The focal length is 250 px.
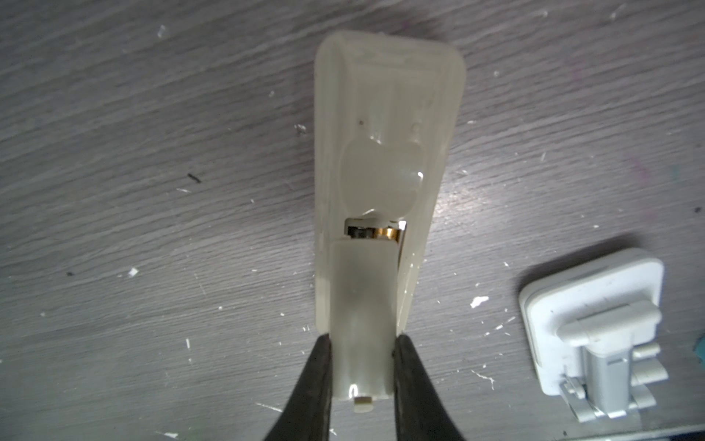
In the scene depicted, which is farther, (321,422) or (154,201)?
(154,201)

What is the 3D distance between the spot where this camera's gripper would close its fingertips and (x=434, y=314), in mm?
73

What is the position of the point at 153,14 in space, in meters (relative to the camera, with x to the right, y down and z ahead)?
(-0.070, -0.062, 0.083)

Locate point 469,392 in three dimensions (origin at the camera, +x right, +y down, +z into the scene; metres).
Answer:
(0.084, 0.131, 0.190)

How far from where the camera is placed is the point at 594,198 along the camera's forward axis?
0.116 m

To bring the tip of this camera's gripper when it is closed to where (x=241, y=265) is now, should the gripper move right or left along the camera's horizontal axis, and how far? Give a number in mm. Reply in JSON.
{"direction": "left", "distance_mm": 63}

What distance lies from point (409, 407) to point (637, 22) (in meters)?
0.140

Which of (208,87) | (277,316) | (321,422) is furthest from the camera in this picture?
(277,316)

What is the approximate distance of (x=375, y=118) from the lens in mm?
81

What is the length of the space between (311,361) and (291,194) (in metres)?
0.065

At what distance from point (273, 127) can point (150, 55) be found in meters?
0.046

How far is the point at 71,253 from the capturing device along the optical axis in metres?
0.126

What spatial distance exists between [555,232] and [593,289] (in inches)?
1.32

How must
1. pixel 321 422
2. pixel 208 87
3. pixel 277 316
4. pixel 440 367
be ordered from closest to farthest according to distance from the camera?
1. pixel 321 422
2. pixel 208 87
3. pixel 277 316
4. pixel 440 367

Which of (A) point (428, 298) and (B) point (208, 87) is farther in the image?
(A) point (428, 298)

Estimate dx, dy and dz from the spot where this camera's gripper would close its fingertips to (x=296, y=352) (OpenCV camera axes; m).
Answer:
(-0.043, 0.038, 0.071)

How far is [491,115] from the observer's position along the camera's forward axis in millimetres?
99

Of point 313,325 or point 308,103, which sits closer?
point 308,103

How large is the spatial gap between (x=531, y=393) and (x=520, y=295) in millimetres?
113

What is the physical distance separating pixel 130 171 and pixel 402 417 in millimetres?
138

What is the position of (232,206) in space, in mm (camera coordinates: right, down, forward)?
(-60, -2, 115)

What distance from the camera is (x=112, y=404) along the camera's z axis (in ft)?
0.628

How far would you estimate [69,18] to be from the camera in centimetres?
8.3

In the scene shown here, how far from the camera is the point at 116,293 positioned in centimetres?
13.9

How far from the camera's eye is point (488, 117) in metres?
0.099

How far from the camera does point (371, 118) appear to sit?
0.266 feet

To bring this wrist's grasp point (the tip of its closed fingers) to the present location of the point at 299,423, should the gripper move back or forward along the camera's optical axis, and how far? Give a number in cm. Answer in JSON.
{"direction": "back", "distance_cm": 3.6}
